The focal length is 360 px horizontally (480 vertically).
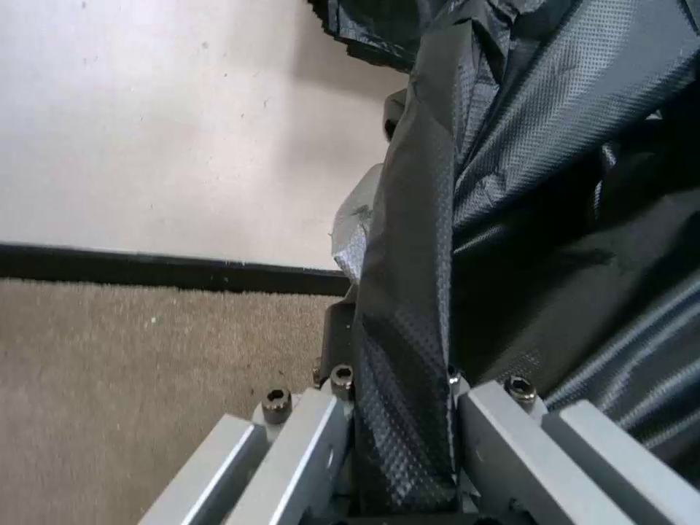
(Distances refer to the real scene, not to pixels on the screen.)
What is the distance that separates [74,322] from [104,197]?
0.154 meters

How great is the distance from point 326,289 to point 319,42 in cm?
37.8

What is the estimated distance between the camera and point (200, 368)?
0.558m

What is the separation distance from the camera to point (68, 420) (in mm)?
457

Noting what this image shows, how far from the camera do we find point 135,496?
0.447 m

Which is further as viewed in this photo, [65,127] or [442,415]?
[65,127]

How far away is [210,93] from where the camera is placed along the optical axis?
0.428 metres

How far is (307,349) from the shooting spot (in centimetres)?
65.6

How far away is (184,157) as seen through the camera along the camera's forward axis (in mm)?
470

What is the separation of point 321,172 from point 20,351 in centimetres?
44.9

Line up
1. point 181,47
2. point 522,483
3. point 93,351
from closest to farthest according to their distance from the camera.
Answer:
point 522,483, point 181,47, point 93,351

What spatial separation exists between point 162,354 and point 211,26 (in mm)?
365

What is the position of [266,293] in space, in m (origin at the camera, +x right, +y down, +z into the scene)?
(-0.157, 0.039, 0.675)

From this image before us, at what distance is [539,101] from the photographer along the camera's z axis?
13.8 cm

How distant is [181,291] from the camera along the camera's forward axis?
60.6cm

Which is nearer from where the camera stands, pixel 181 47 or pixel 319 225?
pixel 181 47

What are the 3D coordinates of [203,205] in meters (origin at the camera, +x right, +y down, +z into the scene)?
(-0.217, -0.068, 0.526)
